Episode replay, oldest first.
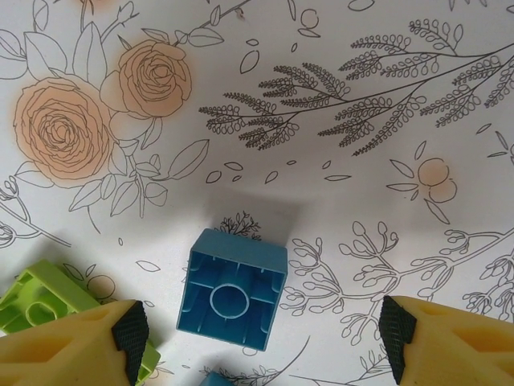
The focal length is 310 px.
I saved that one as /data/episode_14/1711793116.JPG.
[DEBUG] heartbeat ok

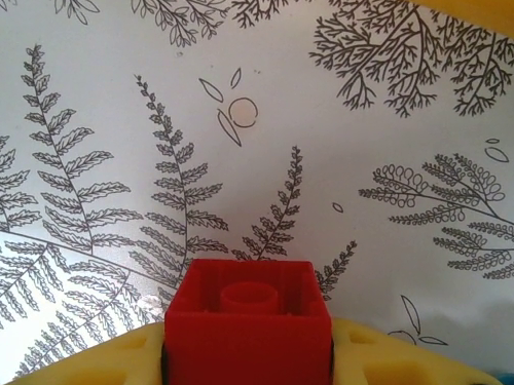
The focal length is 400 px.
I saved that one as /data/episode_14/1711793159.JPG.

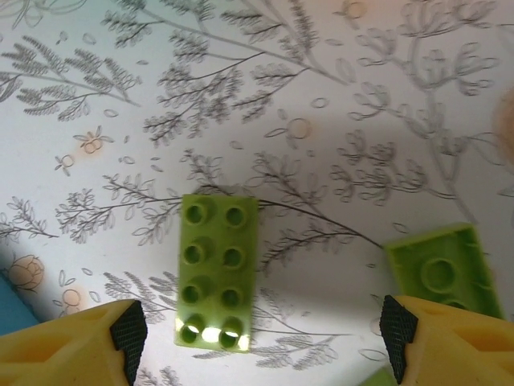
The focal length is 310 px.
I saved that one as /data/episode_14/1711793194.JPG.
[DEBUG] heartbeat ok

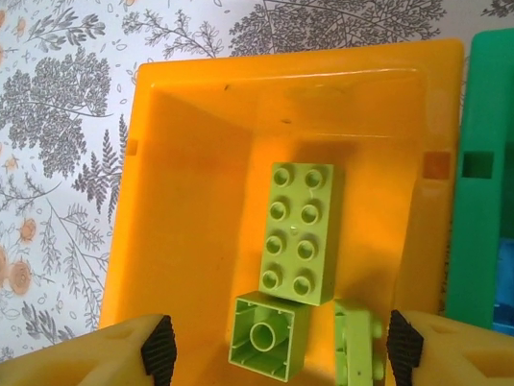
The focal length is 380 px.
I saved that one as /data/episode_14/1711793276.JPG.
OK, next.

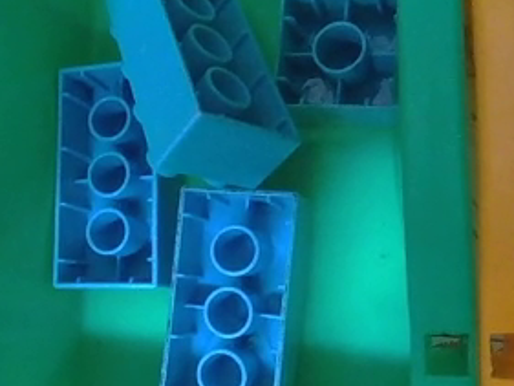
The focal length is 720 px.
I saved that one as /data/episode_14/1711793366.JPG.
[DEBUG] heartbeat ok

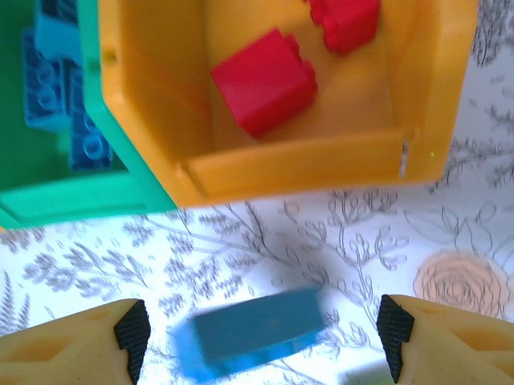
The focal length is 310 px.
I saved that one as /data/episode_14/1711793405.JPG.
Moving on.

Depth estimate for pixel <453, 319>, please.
7.2 cm, roughly.
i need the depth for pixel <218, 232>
Somewhere near 18.6 cm.
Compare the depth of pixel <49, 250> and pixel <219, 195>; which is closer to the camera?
Pixel <219, 195>, by the look of it.
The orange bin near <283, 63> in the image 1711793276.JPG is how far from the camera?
About 12.0 cm from the camera.
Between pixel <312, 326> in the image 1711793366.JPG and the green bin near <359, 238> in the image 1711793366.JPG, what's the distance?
I'd say 2.7 cm.
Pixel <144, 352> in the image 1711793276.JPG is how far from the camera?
It's roughly 7.7 cm from the lens.
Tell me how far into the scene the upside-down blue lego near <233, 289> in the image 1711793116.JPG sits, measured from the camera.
That's 11.2 cm.
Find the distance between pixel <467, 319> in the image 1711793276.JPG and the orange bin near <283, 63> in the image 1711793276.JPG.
Approximately 8.9 cm.
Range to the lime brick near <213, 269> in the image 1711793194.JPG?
Roughly 12.5 cm from the viewpoint.
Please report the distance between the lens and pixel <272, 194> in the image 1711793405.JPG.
14.4 cm from the camera.
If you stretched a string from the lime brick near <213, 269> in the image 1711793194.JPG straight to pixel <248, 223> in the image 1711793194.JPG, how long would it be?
That's roughly 2.3 cm.
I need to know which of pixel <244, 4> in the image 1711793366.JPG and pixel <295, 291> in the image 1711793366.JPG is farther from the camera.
Pixel <244, 4> in the image 1711793366.JPG lies farther out.
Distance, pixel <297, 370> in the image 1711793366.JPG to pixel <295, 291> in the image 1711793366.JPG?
Close to 2.3 cm.
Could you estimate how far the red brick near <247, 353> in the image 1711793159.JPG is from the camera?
The depth is 7.7 cm.
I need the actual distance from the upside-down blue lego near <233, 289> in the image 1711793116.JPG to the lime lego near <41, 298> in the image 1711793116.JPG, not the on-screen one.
It comes to 8.0 cm.
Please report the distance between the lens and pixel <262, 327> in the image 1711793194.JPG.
It's roughly 13.5 cm from the lens.
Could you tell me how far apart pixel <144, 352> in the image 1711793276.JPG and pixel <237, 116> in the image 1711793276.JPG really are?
11.5 cm
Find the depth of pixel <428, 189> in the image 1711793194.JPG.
Roughly 12.7 cm.
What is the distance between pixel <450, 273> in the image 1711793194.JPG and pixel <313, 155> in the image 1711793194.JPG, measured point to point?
Around 6.9 cm.
